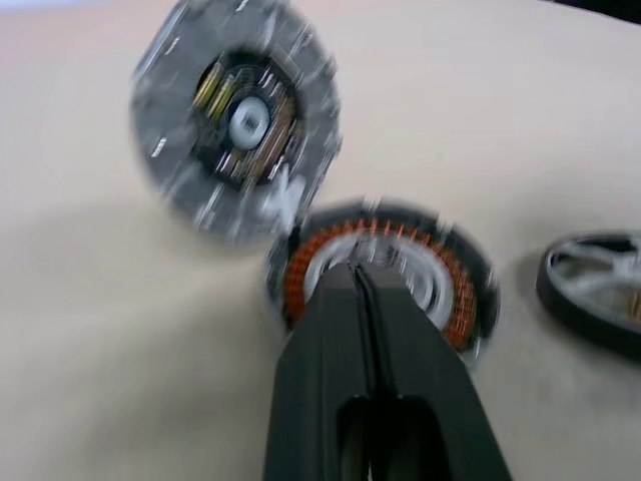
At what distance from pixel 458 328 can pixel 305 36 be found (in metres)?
0.13

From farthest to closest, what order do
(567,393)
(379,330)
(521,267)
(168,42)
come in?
(521,267)
(567,393)
(168,42)
(379,330)

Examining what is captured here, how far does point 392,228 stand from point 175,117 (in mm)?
101

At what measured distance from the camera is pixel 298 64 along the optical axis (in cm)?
15.7

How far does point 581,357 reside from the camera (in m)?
0.16

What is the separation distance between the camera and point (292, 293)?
0.16 metres

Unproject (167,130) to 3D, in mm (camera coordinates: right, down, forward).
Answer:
(-51, -37, 131)

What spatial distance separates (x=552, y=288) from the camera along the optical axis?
0.16 m

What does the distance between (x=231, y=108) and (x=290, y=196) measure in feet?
0.14

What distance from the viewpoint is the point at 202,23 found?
0.13 meters

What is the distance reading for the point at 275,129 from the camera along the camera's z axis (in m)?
0.16

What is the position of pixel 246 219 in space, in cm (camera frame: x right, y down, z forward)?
(-2.9, -0.9, 15.8)

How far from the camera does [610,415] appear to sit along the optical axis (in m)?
0.14

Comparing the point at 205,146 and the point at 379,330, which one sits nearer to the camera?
the point at 379,330

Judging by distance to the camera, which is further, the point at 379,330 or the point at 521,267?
the point at 521,267

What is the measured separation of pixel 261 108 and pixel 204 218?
0.05 meters

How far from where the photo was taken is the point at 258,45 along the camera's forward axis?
14.4cm
